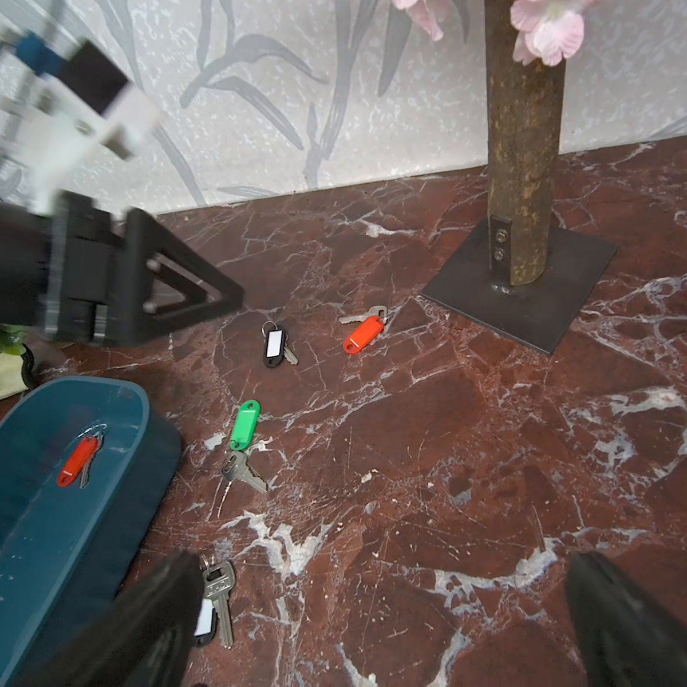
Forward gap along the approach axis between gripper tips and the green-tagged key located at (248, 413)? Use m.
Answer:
0.245 metres
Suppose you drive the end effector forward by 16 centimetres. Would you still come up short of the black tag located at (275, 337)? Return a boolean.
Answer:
True
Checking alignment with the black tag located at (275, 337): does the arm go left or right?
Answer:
Left
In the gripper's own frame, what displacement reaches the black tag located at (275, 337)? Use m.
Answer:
Left: 0.120 metres, down: 0.091 metres and forward: 0.315 metres
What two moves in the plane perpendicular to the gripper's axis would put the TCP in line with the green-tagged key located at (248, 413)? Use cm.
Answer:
Left: 13.3 centimetres and down: 13.4 centimetres
